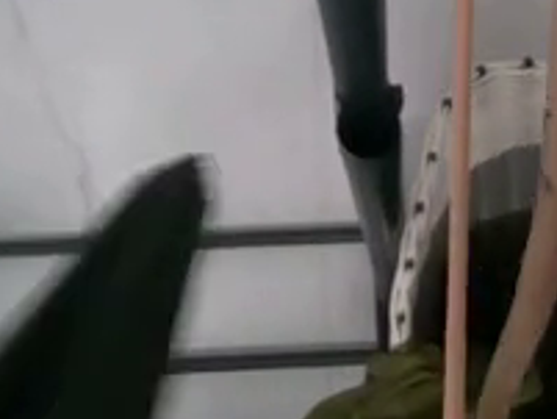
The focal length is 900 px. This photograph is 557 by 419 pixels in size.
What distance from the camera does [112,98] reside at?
1162 millimetres

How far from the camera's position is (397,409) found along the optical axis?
0.57 m

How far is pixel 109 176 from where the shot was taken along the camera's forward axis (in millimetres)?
1145

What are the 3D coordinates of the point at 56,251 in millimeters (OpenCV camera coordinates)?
(-254, 49, 1126)

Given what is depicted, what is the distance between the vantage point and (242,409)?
3.536ft

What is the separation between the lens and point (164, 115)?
1.15m

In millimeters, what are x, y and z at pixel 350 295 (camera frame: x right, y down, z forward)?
(88, 103, 1081)

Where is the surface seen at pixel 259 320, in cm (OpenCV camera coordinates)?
(-1.9, 13.1, 109.1)

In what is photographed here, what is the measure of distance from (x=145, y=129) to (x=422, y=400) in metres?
0.67

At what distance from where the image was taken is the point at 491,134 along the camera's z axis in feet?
2.46

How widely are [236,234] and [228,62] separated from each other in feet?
0.72

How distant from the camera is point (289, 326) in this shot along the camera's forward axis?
108.5 cm

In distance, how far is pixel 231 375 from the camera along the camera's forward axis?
1086 millimetres

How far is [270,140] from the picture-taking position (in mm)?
1129
